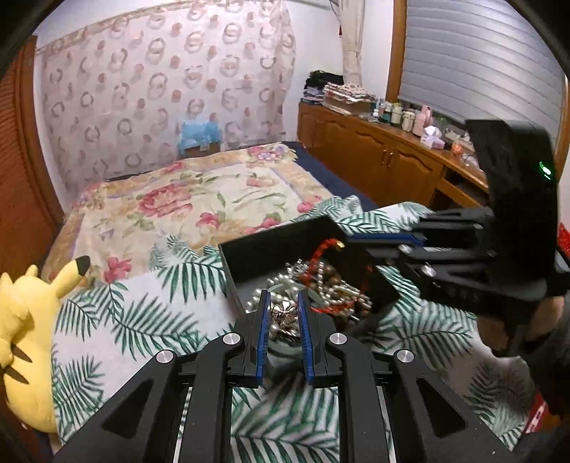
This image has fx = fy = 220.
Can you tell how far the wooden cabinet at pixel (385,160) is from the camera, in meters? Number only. 1.268
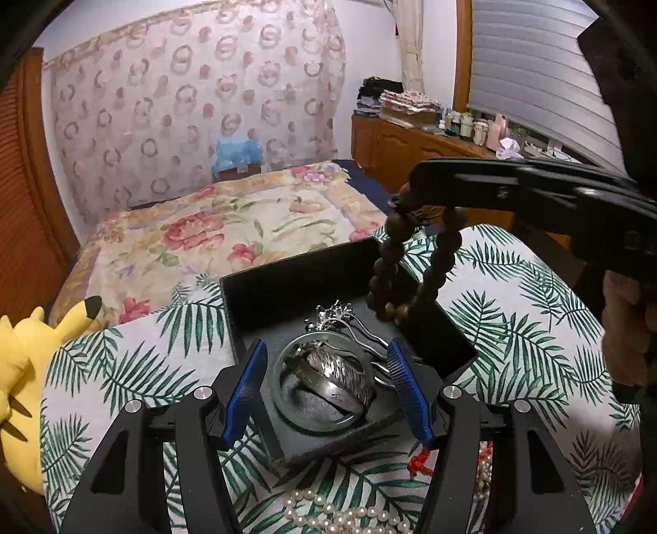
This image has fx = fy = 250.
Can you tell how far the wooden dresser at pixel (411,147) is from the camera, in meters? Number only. 1.403
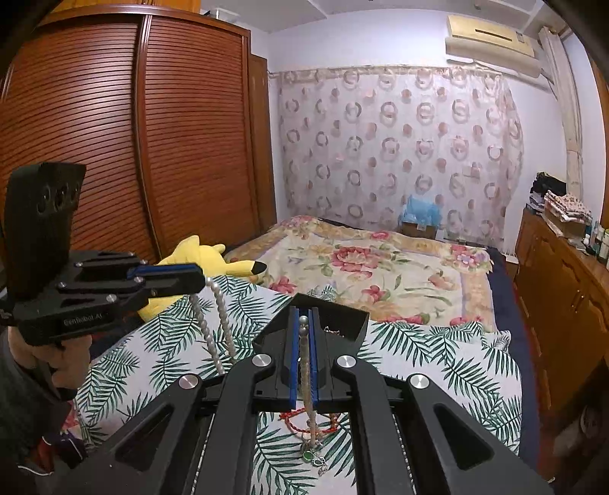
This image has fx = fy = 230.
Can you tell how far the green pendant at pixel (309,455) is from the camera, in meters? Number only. 0.200
